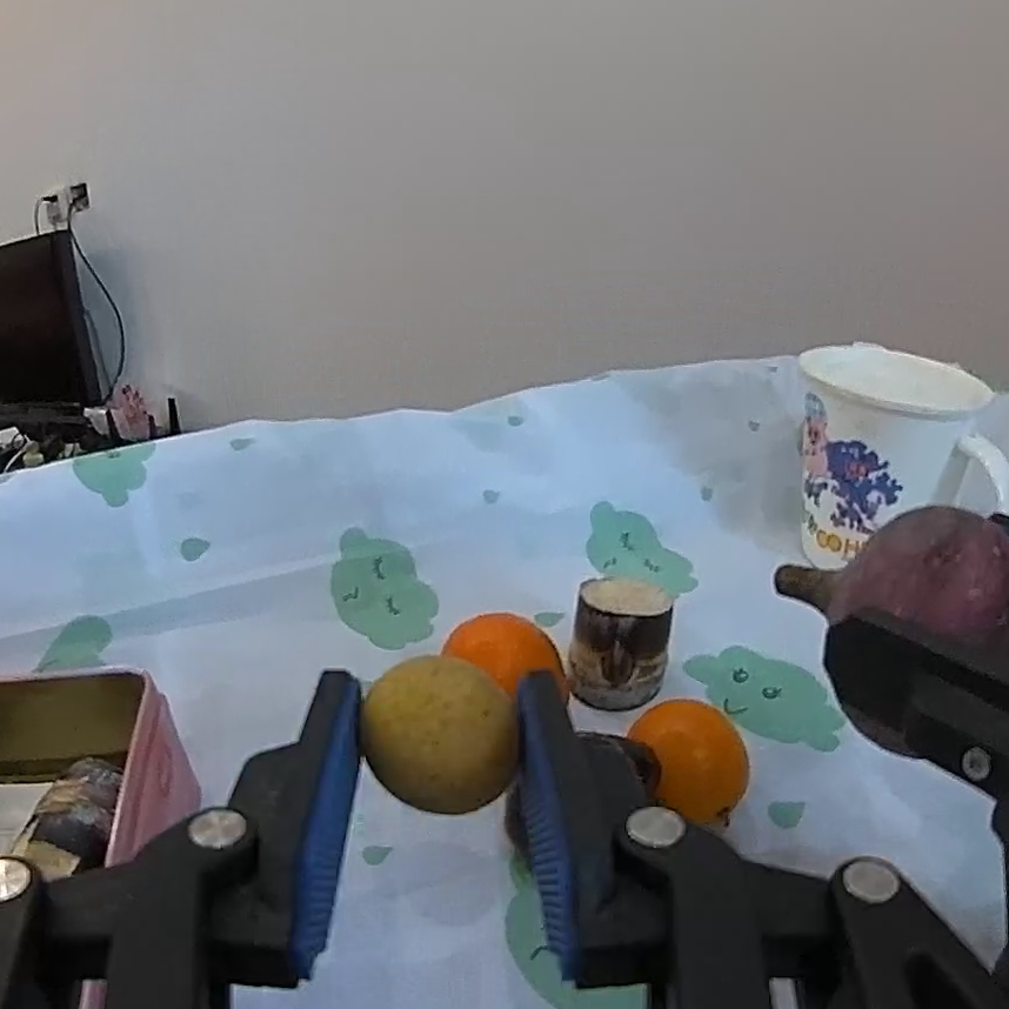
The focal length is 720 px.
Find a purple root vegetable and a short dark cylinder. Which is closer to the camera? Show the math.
Purple root vegetable: at (942, 583), depth ≈ 10.3 cm
Short dark cylinder: at (619, 642), depth ≈ 23.3 cm
Comparison: 10.3 < 23.3
Answer: purple root vegetable
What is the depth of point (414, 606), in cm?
31.3
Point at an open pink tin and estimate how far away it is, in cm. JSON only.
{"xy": [160, 742], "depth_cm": 19.0}
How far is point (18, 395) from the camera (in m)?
1.658
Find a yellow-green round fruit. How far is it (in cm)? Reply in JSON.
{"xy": [439, 730], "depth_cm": 10.5}
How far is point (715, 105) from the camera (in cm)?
100.3
